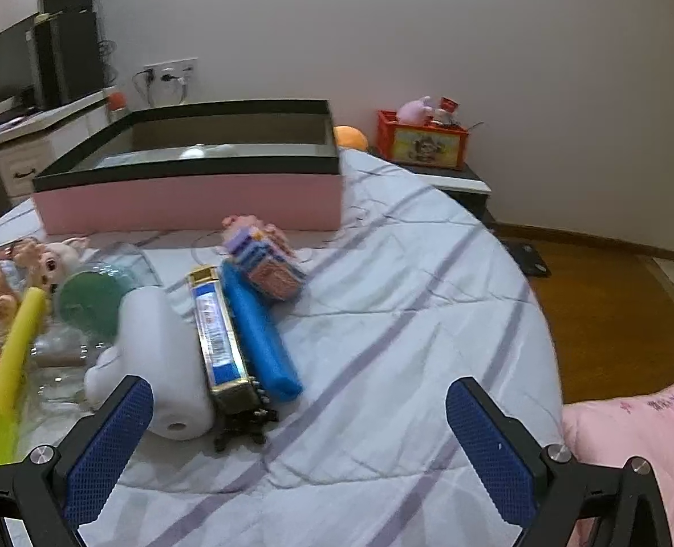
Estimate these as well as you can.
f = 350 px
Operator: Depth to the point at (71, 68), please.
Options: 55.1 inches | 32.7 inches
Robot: 32.7 inches
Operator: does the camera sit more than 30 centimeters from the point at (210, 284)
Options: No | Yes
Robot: No
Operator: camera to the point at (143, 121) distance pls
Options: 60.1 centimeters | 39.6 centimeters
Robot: 39.6 centimeters
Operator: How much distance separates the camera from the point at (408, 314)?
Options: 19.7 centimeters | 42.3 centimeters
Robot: 19.7 centimeters
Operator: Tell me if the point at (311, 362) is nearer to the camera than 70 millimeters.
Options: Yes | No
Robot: No
